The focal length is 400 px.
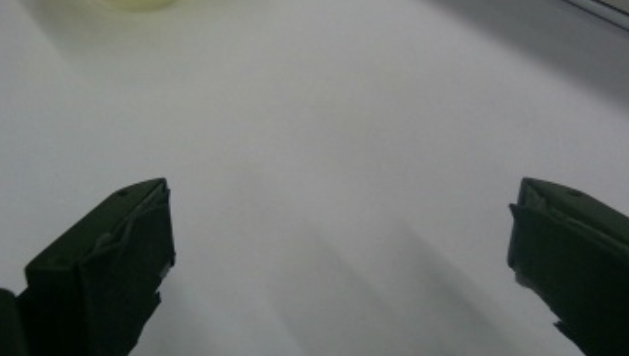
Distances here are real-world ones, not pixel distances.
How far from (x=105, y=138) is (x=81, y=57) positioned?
0.056 meters

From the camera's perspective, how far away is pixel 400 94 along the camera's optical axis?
168mm

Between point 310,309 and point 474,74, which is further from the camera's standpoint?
point 474,74

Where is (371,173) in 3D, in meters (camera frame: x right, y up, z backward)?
(0.021, 0.002, -0.151)

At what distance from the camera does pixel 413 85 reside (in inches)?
6.69

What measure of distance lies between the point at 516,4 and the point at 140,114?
181 millimetres

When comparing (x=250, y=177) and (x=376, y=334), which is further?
(x=250, y=177)

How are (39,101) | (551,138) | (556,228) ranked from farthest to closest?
(39,101) → (551,138) → (556,228)

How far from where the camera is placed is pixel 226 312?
0.424ft

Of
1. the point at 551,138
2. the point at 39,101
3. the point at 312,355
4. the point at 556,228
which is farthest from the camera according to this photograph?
the point at 39,101

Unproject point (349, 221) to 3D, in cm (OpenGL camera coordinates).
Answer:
(1.2, -1.5, -14.2)

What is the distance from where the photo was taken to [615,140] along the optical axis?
150mm

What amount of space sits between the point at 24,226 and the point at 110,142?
4.5 centimetres

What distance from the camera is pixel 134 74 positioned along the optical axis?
18.5 cm

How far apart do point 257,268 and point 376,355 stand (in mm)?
47

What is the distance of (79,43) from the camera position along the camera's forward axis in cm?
19.8

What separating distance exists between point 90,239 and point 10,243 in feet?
0.369

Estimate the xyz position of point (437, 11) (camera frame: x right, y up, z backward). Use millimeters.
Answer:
(59, 80, -191)

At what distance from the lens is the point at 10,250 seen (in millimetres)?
144

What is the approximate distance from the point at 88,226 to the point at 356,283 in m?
0.086

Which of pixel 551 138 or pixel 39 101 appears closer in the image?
pixel 551 138

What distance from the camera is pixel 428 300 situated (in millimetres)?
127

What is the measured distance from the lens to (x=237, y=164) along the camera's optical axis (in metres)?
0.156
